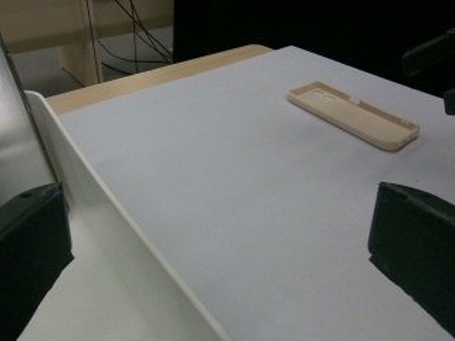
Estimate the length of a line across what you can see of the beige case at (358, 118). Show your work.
Physical span ≈ 17.2 cm
Edge pixels: (292, 89), (410, 141)
Span in the image = √((410 - 292)² + (141 - 89)²) = 129 px
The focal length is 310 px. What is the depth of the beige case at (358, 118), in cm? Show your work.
Depth = focal length · physical span / span in the image = 310 · 17.2 / 129 = 41.3 cm
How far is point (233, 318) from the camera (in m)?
0.214
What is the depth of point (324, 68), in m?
0.560
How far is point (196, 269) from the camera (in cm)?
24.3
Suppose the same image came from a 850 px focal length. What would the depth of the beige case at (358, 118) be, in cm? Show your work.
Depth = focal length · physical span / span in the image = 850 · 17.2 / 129 = 113.3 cm
